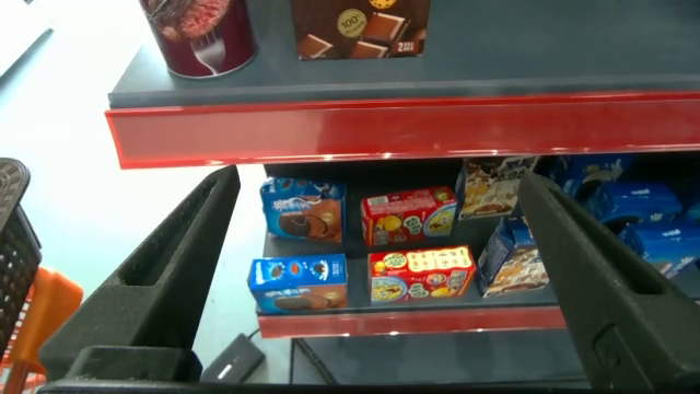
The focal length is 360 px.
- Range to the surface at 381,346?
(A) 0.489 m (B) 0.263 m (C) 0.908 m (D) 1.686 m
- (C)
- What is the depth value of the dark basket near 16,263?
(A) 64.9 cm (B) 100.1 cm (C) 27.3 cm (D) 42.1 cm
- (C)
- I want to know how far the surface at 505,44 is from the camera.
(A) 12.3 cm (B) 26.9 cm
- (B)
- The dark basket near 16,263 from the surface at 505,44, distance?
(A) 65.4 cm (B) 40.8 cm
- (B)
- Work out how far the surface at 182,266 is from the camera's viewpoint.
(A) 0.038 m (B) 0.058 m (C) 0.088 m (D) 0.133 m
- (C)
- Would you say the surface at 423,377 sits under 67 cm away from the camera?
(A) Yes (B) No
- (B)
